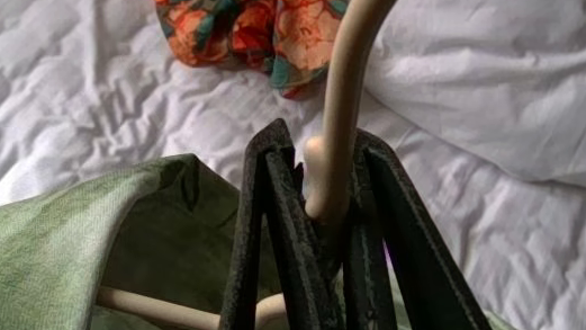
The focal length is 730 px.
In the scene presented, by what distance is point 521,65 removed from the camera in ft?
2.88

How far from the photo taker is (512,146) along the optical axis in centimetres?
92.6

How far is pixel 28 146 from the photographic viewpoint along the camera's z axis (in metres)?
0.81

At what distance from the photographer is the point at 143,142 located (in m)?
0.86

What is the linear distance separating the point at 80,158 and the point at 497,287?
0.51 meters

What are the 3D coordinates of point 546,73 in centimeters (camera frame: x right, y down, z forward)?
(30.1, -10.8, 87.7)

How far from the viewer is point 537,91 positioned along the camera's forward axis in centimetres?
88.6

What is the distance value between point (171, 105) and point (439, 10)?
345mm

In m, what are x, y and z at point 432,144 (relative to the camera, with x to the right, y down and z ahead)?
(0.183, -0.026, 0.965)

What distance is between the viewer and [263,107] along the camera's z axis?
3.049 ft

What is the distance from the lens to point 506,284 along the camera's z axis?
87.8cm

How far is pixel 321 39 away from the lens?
90.0 centimetres

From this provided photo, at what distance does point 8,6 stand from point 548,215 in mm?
737

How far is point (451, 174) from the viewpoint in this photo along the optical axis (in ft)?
3.11

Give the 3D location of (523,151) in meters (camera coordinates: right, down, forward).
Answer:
(0.290, -0.016, 0.927)
